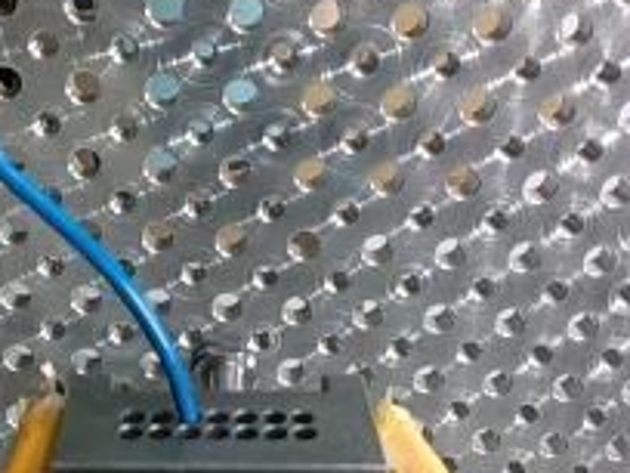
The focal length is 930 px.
How far does the camera sit from the surface at (282, 208)? around 0.254m
Let me know the depth of the surface at (140, 282). around 0.257m
depth from camera for the surface at (285, 199) around 0.252m
Please report the distance between the lens and the surface at (143, 276). around 0.257m
What depth does the camera see the surface at (236, 329) at? around 0.265m
please estimate depth for the surface at (214, 91) around 0.240m
How far is the surface at (236, 329) away from the surface at (214, 91)? around 0.069m
How far does the camera sit from the surface at (41, 267)? around 0.255m
